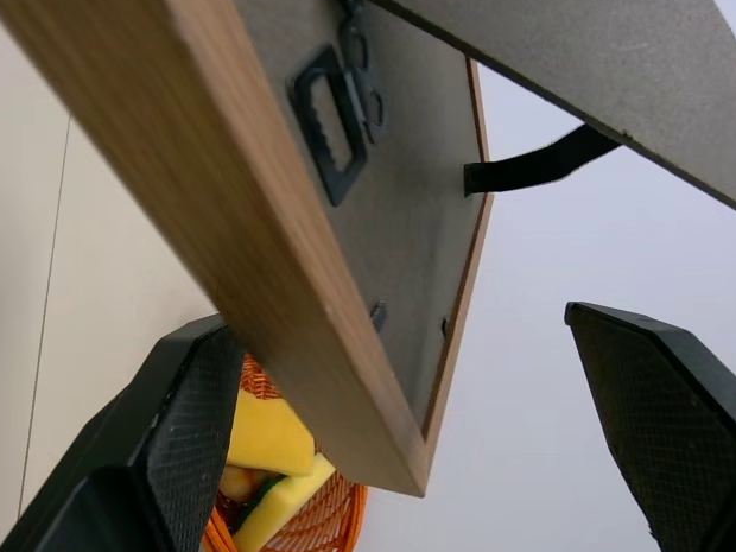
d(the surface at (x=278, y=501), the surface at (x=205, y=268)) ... 0.35 metres.
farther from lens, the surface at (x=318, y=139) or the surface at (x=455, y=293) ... The surface at (x=455, y=293).
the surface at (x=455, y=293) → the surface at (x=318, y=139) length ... 0.10 metres.
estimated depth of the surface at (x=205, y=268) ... 0.07 metres.
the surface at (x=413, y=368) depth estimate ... 0.11 metres.
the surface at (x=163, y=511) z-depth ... 0.06 metres.
